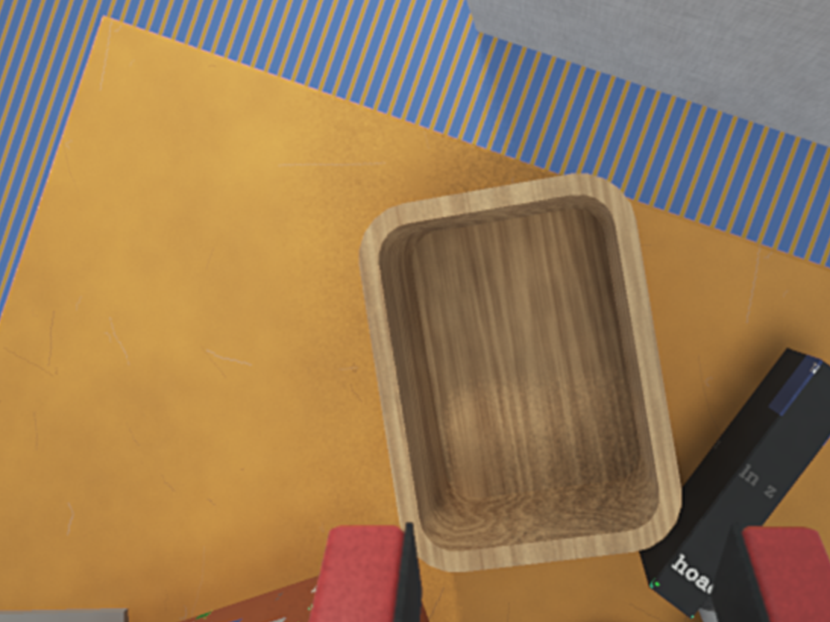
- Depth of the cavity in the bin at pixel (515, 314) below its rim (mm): 61
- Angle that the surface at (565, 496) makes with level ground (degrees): 90
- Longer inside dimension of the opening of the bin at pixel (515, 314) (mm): 123
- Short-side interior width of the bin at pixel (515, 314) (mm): 89
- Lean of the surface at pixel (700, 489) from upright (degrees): 0
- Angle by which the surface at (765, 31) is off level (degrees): 90
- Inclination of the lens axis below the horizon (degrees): 78
